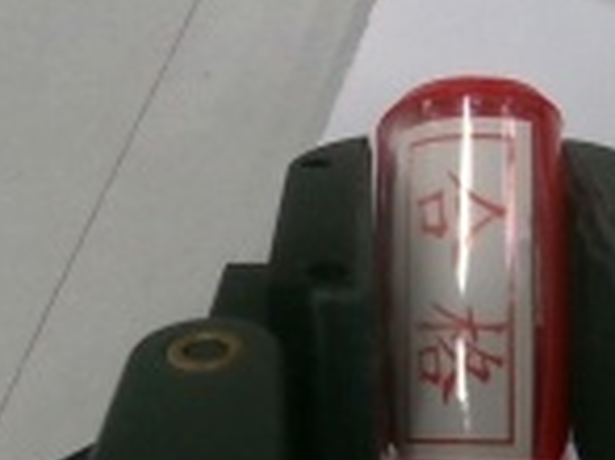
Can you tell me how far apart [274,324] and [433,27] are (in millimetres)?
83

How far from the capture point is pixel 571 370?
0.100m

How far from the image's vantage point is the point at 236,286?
9.7 centimetres

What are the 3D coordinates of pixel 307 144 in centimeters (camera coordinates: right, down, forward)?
(0.0, -1.4, 15.6)

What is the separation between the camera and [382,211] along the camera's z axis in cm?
10.7

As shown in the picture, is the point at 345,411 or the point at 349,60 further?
the point at 349,60

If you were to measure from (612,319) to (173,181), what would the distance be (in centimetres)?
8.9

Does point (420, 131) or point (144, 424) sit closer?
point (144, 424)

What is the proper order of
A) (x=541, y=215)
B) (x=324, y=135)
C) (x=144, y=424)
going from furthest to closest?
(x=324, y=135)
(x=541, y=215)
(x=144, y=424)

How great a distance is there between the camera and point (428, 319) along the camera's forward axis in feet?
0.330

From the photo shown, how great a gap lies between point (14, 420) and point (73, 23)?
0.069 m

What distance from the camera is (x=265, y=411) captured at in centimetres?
7.2

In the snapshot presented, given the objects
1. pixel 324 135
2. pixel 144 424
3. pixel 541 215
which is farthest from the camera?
pixel 324 135

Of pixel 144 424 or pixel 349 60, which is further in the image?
pixel 349 60

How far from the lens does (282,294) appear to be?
0.282ft

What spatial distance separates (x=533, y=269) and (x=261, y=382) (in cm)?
3.9

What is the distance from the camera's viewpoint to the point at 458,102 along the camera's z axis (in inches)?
4.14

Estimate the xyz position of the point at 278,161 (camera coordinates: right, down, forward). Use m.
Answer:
(-0.005, -0.011, 0.155)

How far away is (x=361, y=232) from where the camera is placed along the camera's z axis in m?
0.094

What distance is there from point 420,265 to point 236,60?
2.81 inches

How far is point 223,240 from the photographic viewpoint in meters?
0.153

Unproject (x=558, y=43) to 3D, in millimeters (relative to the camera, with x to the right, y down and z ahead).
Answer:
(42, -31, 153)
